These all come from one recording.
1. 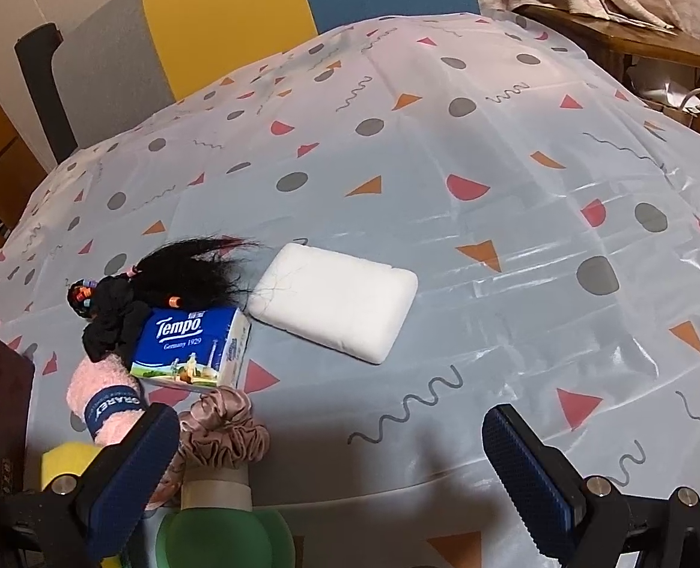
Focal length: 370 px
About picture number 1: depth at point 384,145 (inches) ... 13
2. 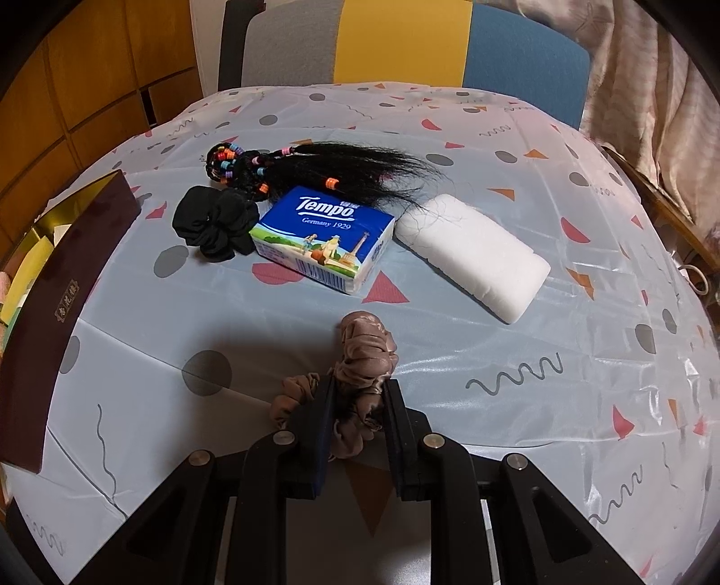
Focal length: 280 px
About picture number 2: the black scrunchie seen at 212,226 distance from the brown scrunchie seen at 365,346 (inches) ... 4
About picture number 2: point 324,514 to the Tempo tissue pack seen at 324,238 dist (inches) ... 5
